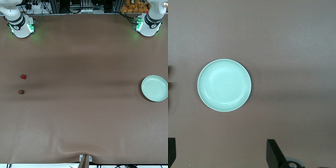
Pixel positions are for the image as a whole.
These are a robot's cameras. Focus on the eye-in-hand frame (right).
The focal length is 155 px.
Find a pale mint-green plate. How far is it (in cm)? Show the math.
Location: (224, 84)
Edge pixels: (197, 85), (251, 85)
Apparent span = 251 - 197 = 54 px
Physical span ≈ 20.0 cm
Depth = focal length × physical span / apparent span = 155 × 20.0 / 54 = 57.4 cm
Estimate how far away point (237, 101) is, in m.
0.599
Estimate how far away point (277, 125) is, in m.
0.632
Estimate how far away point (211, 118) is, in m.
0.624
